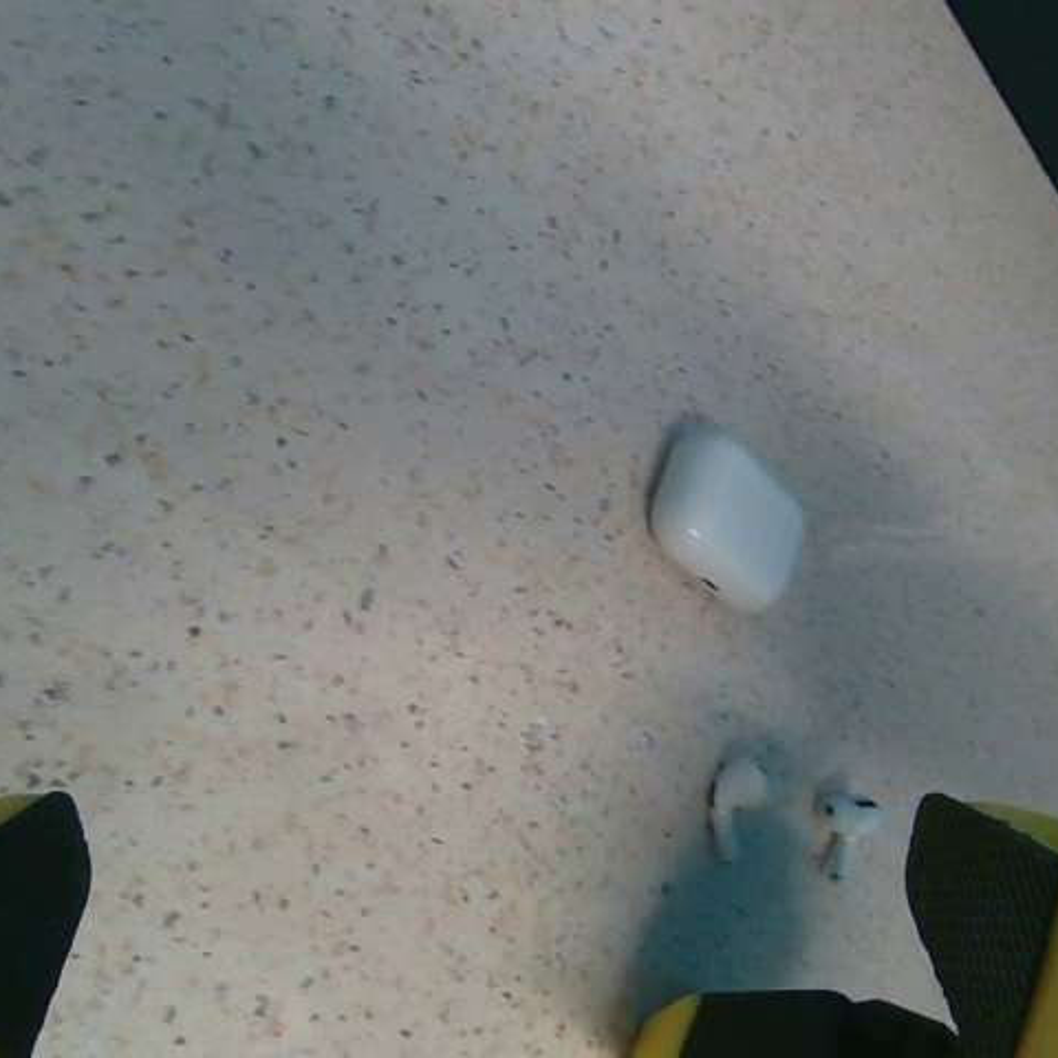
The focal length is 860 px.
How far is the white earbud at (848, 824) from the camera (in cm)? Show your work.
True size ≈ 2.9 cm
Endpoints: (848, 794), (848, 873)
Apparent size = 873 − 794 = 79 px
Depth = focal length × true size / apparent size = 860 × 2.9 / 79 = 31.6 cm
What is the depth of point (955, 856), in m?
0.085
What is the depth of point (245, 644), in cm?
18.5
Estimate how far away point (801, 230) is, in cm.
33.3
